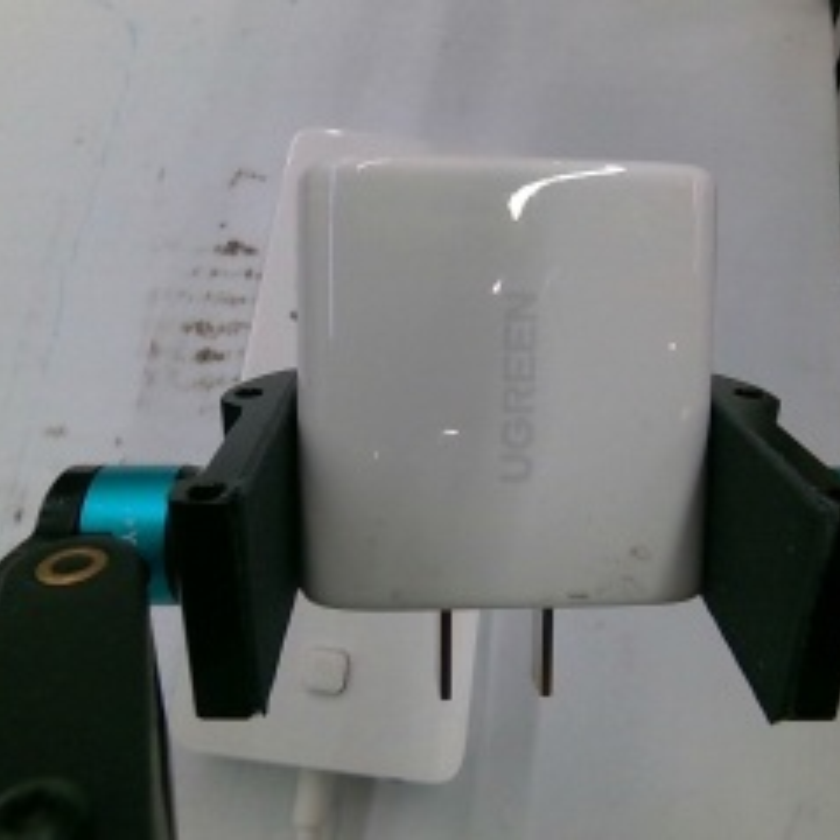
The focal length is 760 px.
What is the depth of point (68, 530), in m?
0.079
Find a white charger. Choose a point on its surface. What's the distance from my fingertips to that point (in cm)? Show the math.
Where the fingertips would meet: pixel (488, 470), depth ≈ 11.4 cm
White charger: pixel (509, 271), depth ≈ 8.6 cm
Forward = object depth - fingertip depth = 8.6 - 11.4 = -2.8 cm
Right of the fingertips ≈ 0.0 cm
Down from the fingertips ≈ -2.4 cm
Total distance = √(forward² + right² + down²) = √((-2.8)² + 0.0² + (-2.4)²) = 3.7 cm
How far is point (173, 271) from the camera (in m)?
0.294
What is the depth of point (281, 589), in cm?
8.6
